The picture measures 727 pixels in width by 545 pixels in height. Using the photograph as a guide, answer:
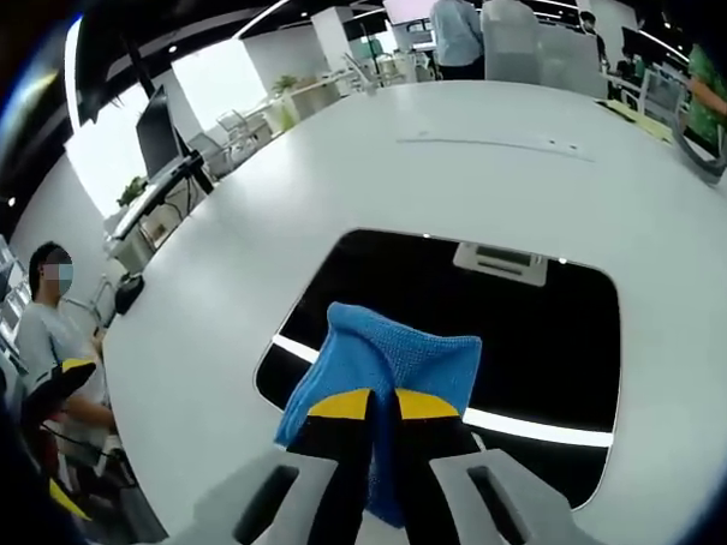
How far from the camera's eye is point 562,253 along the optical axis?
0.150 metres

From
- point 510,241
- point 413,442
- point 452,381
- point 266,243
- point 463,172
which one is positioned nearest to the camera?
point 413,442

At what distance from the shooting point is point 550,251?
15.5 centimetres

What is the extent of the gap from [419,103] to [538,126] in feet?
0.986

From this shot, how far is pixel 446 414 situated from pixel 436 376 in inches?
1.15

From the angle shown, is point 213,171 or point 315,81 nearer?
point 213,171

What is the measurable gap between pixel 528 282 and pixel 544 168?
0.180 metres

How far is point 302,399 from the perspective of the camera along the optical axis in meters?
0.125

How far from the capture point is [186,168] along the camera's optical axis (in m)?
0.475

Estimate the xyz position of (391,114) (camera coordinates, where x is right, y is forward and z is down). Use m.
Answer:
(0.059, 0.481, -0.351)

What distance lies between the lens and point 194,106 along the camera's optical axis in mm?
2997

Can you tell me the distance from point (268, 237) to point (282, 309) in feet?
0.387

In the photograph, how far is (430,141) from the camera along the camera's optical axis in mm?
328

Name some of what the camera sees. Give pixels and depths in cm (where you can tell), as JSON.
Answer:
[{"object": "white counter", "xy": [332, 187], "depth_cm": 31.2}, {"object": "seated person", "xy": [55, 343]}, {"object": "mirror", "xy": [500, 325]}, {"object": "blue cleaning cloth", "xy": [386, 358], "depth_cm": 12.0}]

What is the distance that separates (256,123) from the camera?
3.454 meters

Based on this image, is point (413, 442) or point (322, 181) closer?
point (413, 442)

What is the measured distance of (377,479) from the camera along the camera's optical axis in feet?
0.271

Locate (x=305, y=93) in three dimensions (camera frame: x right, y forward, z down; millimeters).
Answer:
(-908, 3118, -2769)
